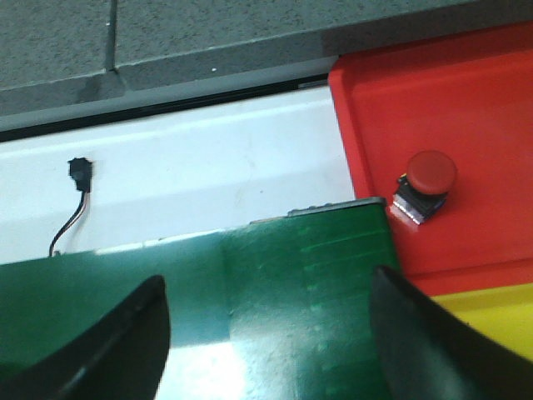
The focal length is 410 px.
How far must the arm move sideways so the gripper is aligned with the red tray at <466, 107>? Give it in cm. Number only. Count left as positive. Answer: -20.3
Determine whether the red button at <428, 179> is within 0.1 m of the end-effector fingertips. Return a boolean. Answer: false
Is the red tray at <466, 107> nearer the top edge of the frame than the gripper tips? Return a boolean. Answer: true
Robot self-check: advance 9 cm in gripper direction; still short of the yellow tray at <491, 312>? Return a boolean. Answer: true
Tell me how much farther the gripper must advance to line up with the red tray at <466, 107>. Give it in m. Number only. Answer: 0.331
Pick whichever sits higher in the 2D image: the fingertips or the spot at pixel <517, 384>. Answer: the fingertips
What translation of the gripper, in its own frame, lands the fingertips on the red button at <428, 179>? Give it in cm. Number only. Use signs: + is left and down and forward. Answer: (-12.4, 3.4, 20.7)
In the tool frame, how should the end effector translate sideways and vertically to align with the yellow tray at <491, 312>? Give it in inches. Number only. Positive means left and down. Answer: (-7.3, 5.7)
